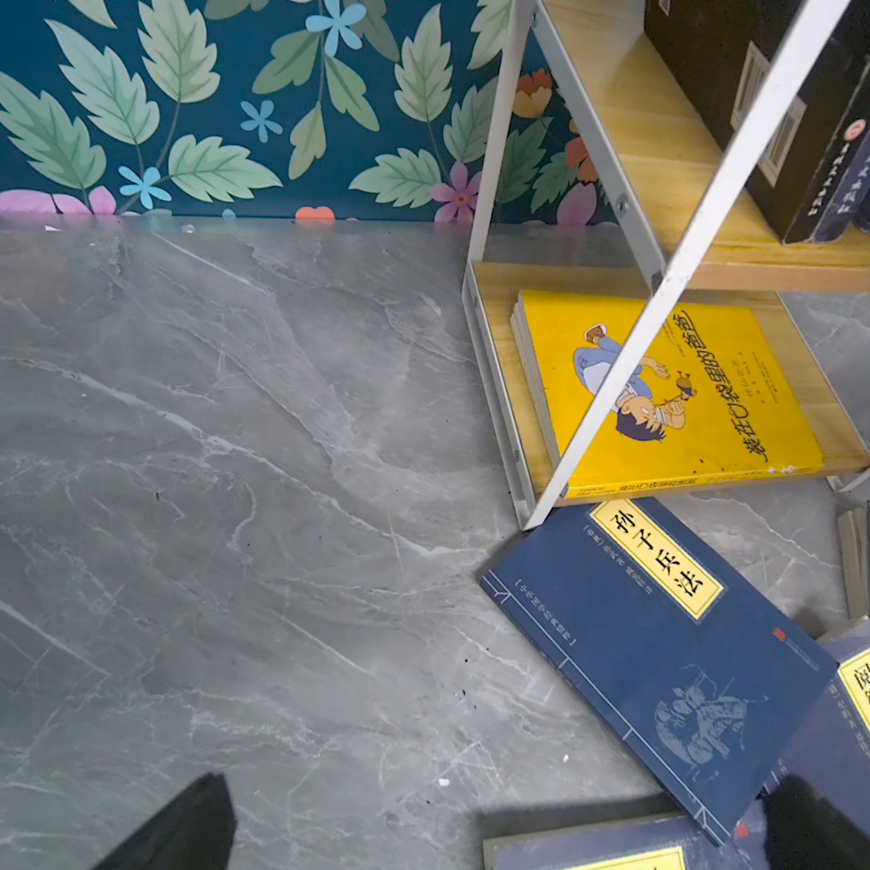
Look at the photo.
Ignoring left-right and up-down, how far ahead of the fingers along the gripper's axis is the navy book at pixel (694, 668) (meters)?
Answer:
0.188 m
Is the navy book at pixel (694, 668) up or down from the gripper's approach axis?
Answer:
Down
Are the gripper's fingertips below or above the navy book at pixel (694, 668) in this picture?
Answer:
Below
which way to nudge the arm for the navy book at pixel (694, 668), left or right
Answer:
Right
